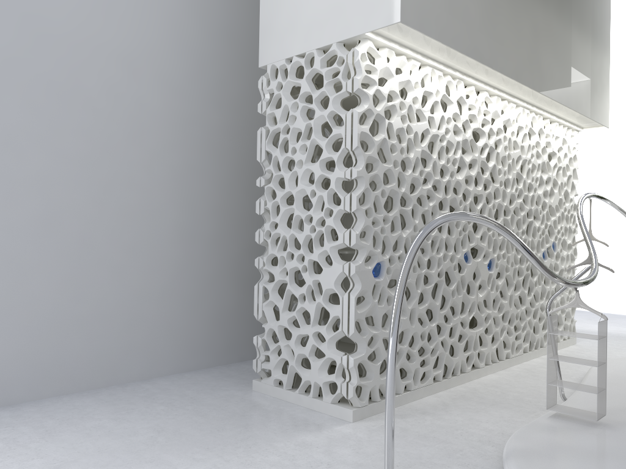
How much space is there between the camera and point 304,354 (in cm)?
472

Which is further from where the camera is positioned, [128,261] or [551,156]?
[551,156]

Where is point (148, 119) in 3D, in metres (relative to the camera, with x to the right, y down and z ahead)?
(-1.67, -1.16, 5.51)

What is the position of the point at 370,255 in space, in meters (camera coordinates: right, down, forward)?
(0.48, 0.18, 4.54)

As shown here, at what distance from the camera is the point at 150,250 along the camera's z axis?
18.2 feet

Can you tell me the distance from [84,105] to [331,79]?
2325 millimetres

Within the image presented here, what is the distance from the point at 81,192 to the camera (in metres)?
5.03

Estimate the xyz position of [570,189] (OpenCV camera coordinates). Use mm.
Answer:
(3672, -649, 7725)

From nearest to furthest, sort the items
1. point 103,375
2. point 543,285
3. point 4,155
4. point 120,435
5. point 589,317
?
point 120,435
point 4,155
point 103,375
point 543,285
point 589,317

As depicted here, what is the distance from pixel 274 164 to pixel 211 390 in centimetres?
223

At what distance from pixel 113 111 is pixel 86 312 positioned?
6.36 ft

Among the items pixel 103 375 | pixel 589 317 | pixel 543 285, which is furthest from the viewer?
pixel 589 317

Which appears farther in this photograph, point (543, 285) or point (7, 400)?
point (543, 285)

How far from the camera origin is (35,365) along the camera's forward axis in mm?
4760

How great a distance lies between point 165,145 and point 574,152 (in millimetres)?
5766

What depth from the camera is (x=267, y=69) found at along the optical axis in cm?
514

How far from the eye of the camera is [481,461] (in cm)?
362

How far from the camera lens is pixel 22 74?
184 inches

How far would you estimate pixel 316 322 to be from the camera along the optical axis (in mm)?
4669

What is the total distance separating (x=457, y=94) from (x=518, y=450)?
345cm

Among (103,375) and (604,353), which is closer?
(604,353)

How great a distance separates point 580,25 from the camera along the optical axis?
682cm

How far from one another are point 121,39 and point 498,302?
192 inches
